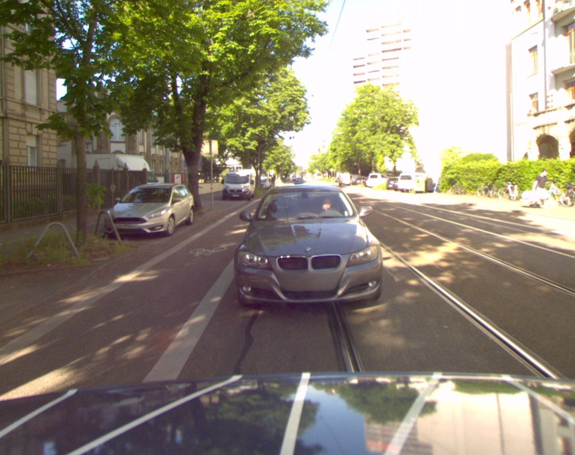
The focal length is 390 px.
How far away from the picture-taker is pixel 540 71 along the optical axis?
25545 mm

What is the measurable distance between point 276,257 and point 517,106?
105ft

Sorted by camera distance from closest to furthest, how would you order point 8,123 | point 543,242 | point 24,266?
point 24,266 < point 543,242 < point 8,123

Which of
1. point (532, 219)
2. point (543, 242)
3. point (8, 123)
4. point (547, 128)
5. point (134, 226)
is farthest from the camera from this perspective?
point (547, 128)

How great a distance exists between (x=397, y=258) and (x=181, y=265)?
4354 millimetres

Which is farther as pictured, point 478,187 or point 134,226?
point 478,187

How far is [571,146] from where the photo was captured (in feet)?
68.9

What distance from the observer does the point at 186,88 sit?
16489mm

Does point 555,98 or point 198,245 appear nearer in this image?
point 198,245

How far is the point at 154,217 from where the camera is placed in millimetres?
10871

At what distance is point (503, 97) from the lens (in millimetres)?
34299

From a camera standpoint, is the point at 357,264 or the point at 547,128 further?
the point at 547,128

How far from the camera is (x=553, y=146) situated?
2421 cm

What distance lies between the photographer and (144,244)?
1092cm

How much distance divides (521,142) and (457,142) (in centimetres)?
1489

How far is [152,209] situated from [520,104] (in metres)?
29.2

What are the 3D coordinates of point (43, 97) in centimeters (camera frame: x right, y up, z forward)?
(-1383, 745, 2219)

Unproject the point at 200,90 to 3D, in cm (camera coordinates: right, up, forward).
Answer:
(-347, 555, 1539)

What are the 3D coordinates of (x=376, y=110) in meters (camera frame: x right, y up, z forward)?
(10.94, 14.19, 45.29)

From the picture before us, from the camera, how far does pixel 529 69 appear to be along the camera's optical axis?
2688cm

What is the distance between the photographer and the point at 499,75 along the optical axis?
34.1m

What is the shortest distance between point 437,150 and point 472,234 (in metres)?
43.1

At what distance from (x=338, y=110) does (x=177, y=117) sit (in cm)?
4643
